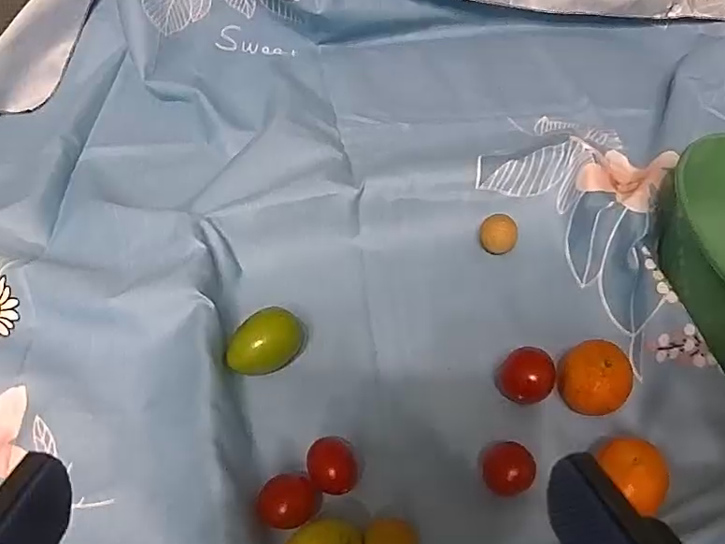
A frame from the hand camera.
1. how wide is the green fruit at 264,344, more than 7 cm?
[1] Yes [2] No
[2] No
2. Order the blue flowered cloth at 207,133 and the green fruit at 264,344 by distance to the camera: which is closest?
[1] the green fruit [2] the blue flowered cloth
[1] the green fruit
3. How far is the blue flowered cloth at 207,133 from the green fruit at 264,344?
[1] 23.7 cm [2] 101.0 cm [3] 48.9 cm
[1] 23.7 cm
